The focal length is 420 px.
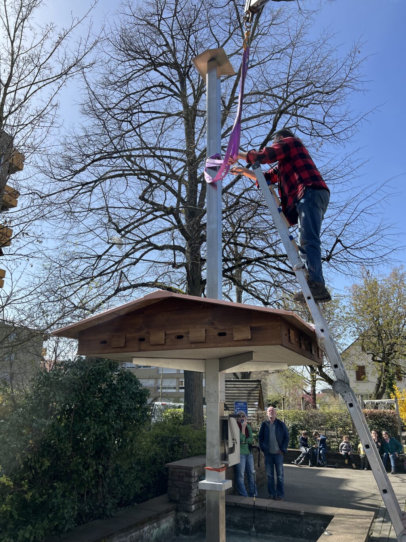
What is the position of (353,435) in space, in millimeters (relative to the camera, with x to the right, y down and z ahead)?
(6357, 6933, 17516)

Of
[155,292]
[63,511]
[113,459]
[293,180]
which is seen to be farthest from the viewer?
[113,459]

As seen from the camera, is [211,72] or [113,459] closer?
[211,72]

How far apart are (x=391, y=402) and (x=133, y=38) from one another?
1791 centimetres

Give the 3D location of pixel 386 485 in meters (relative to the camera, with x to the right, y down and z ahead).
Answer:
(1.37, 1.59, 3.09)

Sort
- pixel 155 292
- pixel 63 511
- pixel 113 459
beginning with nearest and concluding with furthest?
pixel 155 292 < pixel 63 511 < pixel 113 459

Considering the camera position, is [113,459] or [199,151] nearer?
[113,459]

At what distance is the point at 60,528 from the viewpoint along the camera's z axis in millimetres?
5016

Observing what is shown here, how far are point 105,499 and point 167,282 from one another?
645 centimetres

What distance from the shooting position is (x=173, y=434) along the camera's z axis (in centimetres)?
859

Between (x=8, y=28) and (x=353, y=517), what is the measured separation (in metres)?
8.40

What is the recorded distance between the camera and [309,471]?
1412cm

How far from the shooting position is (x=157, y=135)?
1038 cm

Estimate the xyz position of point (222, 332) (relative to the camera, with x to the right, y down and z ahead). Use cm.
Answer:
(16, 50, 338)

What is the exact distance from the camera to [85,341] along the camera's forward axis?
161 inches

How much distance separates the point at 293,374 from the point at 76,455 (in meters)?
25.1

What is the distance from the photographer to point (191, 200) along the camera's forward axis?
38.4 ft

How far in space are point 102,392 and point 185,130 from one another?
8.46 metres

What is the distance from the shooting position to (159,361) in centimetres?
448

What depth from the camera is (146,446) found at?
757 centimetres

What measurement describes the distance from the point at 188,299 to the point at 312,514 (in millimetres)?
4914

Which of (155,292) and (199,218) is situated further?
(199,218)

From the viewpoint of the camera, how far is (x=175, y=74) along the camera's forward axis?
12453 mm
